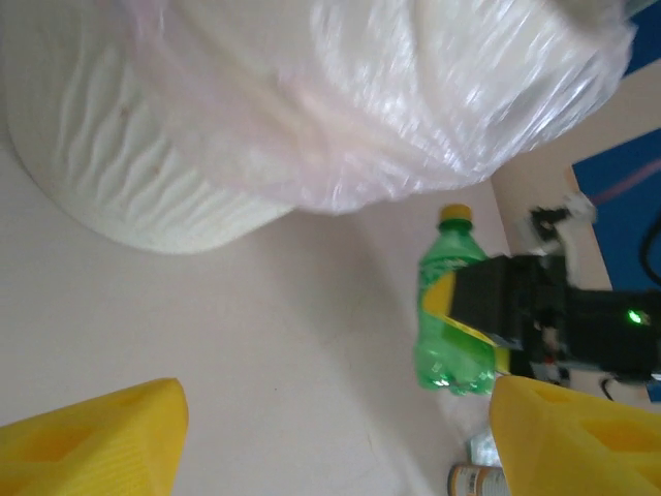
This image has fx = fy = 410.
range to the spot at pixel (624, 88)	27.2 inches
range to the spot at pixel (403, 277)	20.4 inches
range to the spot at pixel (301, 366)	14.8 inches
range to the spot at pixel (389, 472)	16.0 inches
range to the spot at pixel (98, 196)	9.8 inches
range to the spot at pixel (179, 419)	3.6 inches
